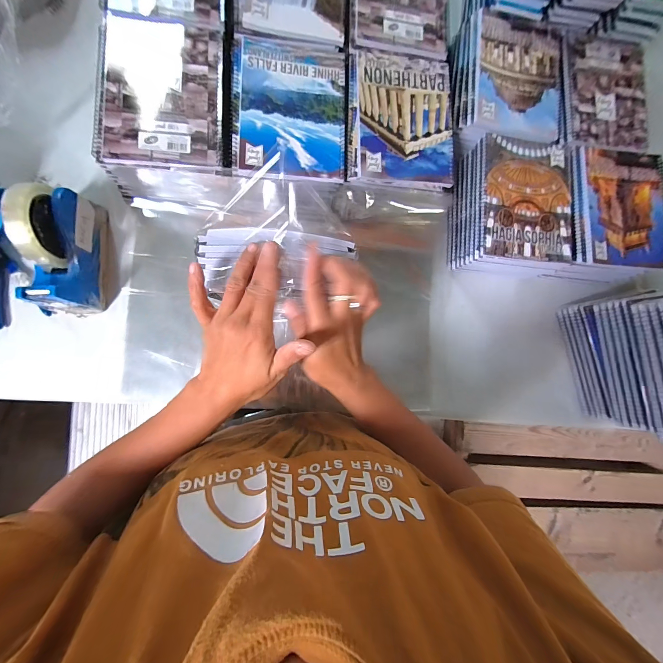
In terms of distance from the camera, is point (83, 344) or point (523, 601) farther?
point (83, 344)

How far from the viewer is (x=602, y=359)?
1.585 feet

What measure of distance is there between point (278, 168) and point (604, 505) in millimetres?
1693

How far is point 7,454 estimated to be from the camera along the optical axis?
879 millimetres

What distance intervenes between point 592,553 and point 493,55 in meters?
1.750

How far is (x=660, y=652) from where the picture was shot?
1249 mm

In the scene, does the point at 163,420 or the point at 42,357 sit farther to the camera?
the point at 42,357

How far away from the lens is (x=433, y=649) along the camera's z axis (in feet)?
0.462

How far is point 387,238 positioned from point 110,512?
0.493 metres

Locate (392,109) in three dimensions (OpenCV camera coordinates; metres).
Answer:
(0.091, -0.331, 0.436)

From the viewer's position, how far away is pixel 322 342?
0.275 meters

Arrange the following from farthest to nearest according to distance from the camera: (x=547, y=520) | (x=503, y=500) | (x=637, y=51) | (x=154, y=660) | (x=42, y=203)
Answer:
1. (x=547, y=520)
2. (x=637, y=51)
3. (x=42, y=203)
4. (x=503, y=500)
5. (x=154, y=660)

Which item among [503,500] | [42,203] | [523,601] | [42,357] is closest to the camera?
[523,601]

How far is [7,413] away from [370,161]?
120.3 centimetres

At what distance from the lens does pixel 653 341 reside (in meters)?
0.406

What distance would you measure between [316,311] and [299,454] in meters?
0.132

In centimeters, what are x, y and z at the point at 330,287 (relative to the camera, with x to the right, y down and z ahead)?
(-0.1, -4.1, 27.3)

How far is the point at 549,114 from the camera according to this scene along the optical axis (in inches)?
18.71

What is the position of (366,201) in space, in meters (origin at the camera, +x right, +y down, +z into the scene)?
(0.056, -0.210, 0.473)

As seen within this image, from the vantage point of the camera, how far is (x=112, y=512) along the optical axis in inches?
9.54

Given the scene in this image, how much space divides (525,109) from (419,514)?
0.607 metres

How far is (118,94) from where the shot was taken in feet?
1.252

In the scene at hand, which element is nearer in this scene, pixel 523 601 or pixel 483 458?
pixel 523 601
